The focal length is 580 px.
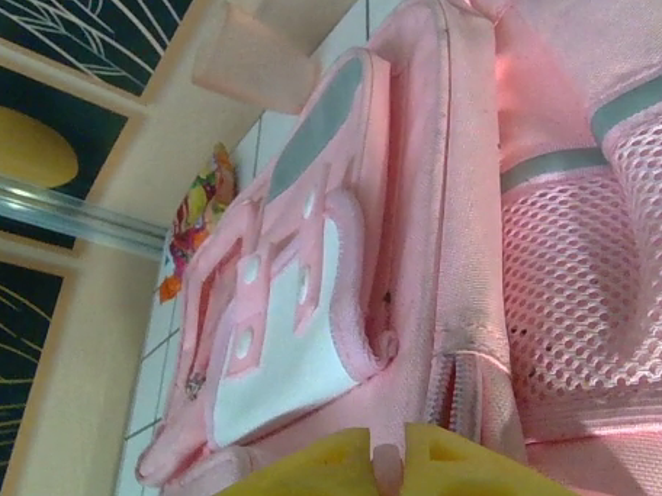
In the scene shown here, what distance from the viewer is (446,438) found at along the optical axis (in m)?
0.084

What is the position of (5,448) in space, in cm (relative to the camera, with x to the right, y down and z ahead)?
(-39.9, 24.7, 72.7)

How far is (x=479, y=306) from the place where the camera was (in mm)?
136

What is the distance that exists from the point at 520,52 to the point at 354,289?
0.355 ft

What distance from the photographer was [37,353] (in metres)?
0.791

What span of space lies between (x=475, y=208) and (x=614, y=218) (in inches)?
1.45

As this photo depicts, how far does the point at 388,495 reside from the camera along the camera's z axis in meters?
0.069

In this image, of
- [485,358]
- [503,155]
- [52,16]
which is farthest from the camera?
[52,16]

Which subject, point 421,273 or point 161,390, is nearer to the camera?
point 421,273

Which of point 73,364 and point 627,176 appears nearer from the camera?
point 627,176

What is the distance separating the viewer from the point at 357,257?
17.2 centimetres

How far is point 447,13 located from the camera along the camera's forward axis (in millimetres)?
209

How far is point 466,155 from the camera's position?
6.44 inches

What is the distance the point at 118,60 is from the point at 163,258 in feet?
1.216

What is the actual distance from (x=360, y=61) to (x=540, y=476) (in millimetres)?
197

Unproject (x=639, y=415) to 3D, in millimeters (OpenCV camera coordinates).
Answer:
(67, 37, 120)

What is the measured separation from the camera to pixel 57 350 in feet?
2.642
